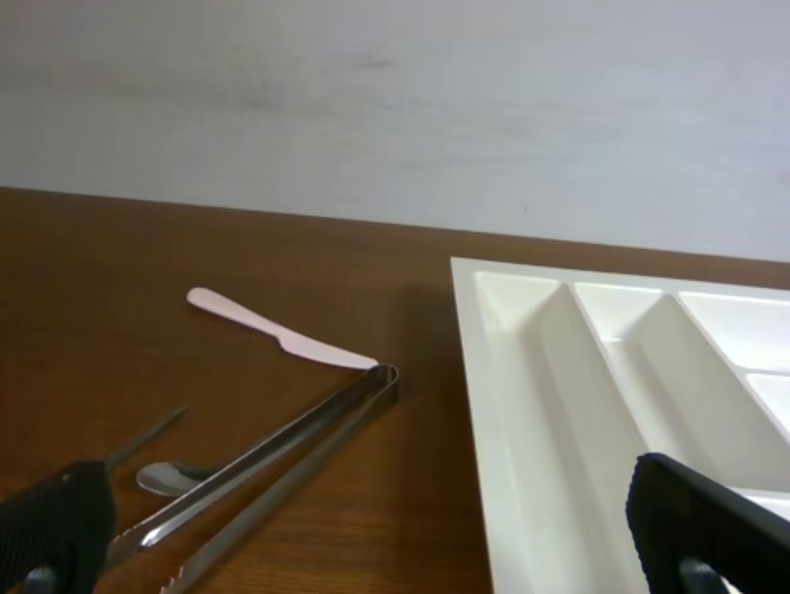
Measured only along the gripper's pointing direction, how far away from the fingertips is the metal utensil handle at pixel x=207, y=557, in centimetres? Roughly is fine.

10 cm

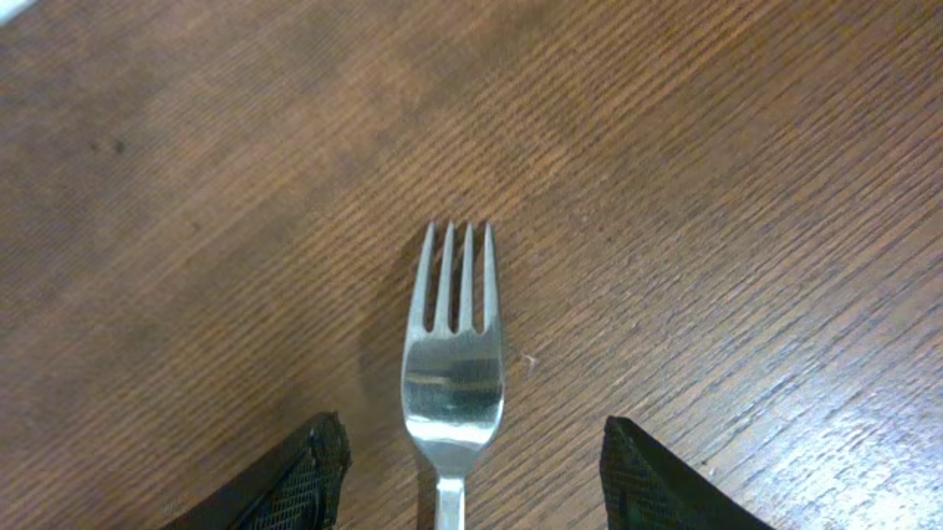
Measured only along the gripper's pointing direction, how far away from the fingertips is the metal utensil at pixel x=453, y=359, in centimetres? Roughly is fine.

4 cm

